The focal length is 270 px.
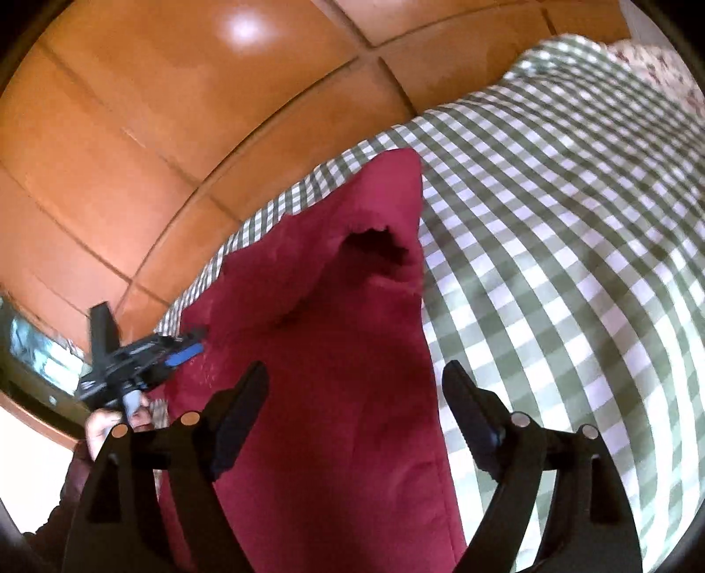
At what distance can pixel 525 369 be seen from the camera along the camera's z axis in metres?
0.13

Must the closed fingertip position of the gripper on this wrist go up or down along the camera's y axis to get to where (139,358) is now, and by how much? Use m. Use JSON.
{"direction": "down", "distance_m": 0.032}

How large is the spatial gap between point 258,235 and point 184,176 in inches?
8.19

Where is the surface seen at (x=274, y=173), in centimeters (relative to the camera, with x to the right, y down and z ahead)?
(-14.0, -23.1, 46.1)

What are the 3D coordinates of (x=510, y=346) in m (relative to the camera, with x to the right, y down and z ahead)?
(0.100, 0.031, 0.147)

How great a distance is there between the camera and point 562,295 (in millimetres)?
141

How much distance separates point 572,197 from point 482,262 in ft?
0.38

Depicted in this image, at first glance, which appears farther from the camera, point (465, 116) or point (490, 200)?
point (465, 116)

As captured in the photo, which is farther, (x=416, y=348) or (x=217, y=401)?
(x=416, y=348)

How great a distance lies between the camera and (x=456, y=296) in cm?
18.6

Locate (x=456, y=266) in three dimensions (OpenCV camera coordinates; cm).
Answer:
(8.3, -2.4, 19.9)

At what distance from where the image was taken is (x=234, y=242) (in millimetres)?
488

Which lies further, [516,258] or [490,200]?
[490,200]

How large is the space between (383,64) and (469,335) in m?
0.44

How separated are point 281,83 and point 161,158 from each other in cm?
26.9

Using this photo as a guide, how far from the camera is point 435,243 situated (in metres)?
0.23

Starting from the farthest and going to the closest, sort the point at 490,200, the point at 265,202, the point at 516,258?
the point at 265,202, the point at 490,200, the point at 516,258

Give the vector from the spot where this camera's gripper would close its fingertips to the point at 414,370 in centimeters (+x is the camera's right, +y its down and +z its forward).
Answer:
(4.1, 1.0, 3.8)

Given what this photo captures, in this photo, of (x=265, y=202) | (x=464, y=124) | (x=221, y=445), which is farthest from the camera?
(x=265, y=202)

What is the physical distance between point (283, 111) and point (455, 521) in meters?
0.54

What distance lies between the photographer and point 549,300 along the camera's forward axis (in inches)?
5.74

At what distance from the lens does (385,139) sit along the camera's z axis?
347 mm

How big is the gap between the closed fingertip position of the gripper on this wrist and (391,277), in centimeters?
10.3

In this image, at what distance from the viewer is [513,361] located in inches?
5.54

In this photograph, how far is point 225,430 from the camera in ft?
0.23

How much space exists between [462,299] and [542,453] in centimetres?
13.9

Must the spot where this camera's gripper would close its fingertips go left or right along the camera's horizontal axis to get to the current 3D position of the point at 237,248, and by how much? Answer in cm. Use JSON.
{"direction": "left", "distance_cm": 20.7}
